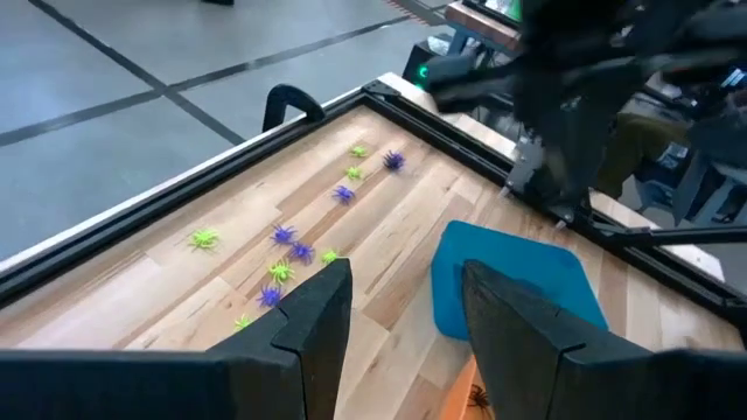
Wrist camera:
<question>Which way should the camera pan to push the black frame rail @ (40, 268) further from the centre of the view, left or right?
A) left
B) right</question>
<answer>B)</answer>
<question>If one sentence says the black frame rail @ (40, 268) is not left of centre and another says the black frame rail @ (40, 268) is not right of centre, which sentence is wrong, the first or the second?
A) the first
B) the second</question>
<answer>A)</answer>
